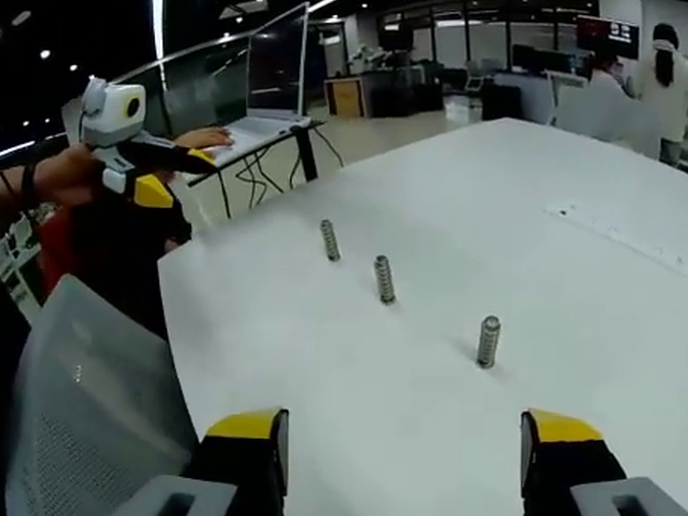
I'd like the distance from the camera to the spot at pixel [486, 293]. In meters, please.
Approximately 0.332 meters
Compute the depth of the spot at pixel [176, 421] in camera coordinates. In meters, please.
Approximately 0.289 meters
For this photo, is the spot at pixel [340, 513] or the spot at pixel [330, 463] closer to the camera?
The spot at pixel [340, 513]
How far into the scene is the spot at pixel [545, 176], counting from the camera in meters?
Approximately 0.554 meters
distance from camera to the spot at pixel [508, 481] in meters?
Approximately 0.169 meters
